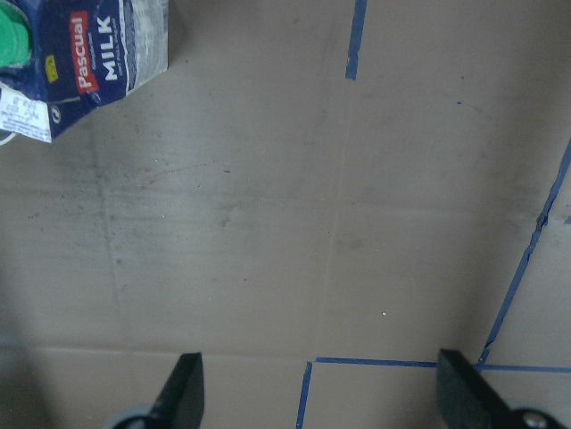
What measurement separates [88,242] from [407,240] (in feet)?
1.183

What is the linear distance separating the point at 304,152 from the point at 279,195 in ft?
0.178

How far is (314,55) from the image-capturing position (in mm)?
374

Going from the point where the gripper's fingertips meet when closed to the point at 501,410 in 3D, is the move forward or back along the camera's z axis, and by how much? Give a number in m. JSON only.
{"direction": "back", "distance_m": 0.050}

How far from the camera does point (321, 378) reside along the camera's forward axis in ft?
1.908

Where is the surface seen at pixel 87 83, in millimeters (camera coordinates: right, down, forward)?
(-119, -79, 247)

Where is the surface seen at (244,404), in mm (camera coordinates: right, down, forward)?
(-61, 276, 608)

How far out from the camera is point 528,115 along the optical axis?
401mm

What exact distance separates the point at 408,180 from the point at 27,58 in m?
0.346

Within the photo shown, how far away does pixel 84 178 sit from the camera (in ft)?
1.410

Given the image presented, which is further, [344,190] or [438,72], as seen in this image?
[344,190]

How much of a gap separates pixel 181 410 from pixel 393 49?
349 millimetres

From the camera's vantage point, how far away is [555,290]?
50.6cm

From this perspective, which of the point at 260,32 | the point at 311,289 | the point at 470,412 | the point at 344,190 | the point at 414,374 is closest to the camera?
the point at 470,412

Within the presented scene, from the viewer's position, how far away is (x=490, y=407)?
0.111 metres

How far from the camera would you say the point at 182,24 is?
36.2cm

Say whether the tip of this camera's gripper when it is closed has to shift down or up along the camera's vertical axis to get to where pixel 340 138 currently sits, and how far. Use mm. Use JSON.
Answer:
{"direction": "up", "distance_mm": 135}

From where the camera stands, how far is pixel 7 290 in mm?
501

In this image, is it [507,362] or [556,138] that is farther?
[507,362]

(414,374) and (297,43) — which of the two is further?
(414,374)

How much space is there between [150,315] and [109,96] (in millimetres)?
329

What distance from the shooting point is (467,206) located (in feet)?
1.475

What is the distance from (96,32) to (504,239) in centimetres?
44.5

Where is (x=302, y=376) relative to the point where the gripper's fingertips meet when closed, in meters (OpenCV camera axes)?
(0.010, 0.167, 0.419)

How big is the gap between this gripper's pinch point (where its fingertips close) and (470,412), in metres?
0.058

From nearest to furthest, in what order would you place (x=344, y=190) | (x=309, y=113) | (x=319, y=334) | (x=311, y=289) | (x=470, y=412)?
1. (x=470, y=412)
2. (x=309, y=113)
3. (x=344, y=190)
4. (x=311, y=289)
5. (x=319, y=334)

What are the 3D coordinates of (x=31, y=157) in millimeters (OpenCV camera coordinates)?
(-258, -59, 419)
